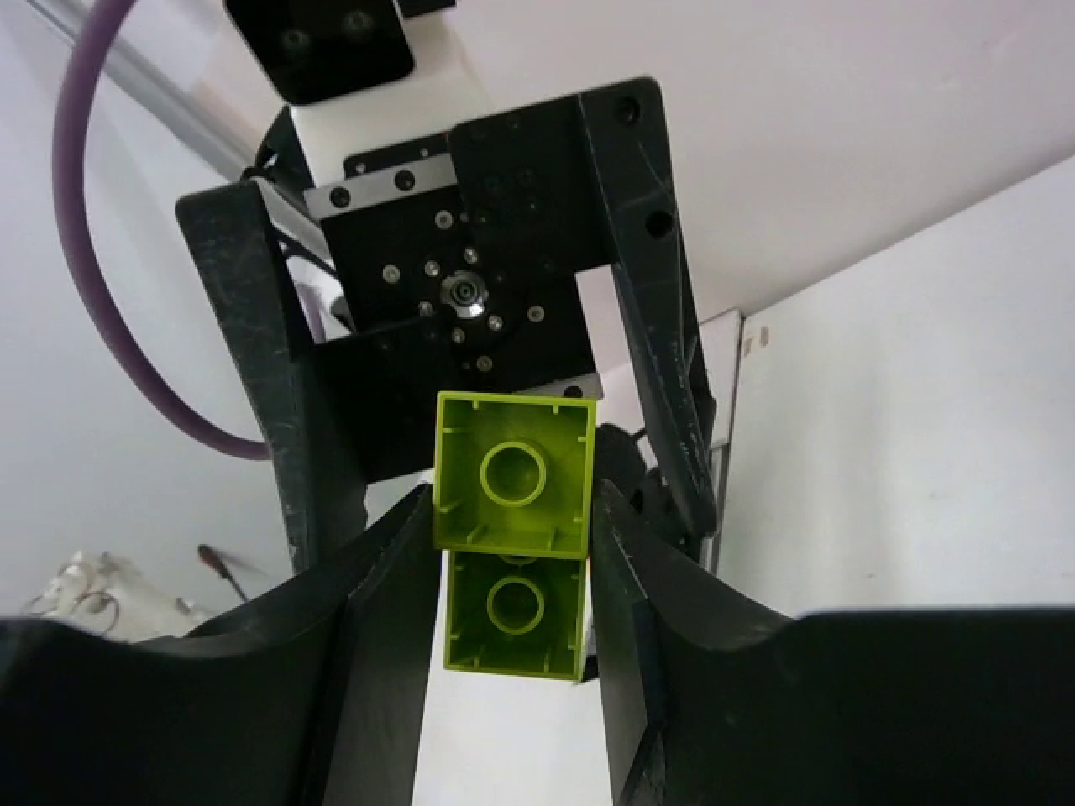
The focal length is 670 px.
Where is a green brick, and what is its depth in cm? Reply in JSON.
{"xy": [513, 479], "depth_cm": 13.5}
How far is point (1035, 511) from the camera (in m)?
0.355
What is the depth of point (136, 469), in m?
1.227
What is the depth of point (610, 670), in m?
0.102
